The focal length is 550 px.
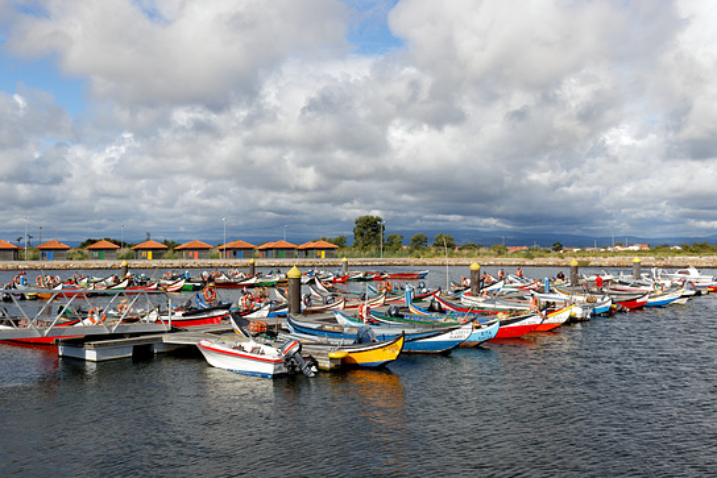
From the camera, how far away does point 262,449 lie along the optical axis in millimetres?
16792

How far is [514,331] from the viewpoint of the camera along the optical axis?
36.8 meters

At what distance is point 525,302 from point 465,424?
2929 centimetres

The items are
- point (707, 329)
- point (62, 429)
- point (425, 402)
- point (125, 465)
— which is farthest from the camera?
point (707, 329)

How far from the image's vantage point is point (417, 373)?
87.8 feet

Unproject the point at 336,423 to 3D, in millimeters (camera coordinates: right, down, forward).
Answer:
(-760, 6394, 19168)

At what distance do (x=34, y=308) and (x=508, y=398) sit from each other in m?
48.0

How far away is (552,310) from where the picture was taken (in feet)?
141

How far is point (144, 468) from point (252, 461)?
3.00 m

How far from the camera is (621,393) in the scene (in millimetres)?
23690

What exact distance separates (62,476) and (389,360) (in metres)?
14.8

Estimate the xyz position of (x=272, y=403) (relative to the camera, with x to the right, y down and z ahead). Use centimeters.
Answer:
(-335, 640, 2137)

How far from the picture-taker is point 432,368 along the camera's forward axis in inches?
1100

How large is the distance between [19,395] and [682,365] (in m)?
31.2

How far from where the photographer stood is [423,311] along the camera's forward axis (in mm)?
39872

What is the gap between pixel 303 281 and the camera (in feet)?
257

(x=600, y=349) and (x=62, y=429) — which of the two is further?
(x=600, y=349)

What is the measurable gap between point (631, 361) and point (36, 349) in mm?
33934

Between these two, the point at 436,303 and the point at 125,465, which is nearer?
the point at 125,465

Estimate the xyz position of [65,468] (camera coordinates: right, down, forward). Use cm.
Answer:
(-820, 643, 1523)

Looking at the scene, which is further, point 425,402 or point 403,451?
point 425,402

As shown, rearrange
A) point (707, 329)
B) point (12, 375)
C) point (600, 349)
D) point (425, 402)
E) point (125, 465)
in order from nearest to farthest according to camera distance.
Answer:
point (125, 465) < point (425, 402) < point (12, 375) < point (600, 349) < point (707, 329)

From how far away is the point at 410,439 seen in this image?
58.5 ft
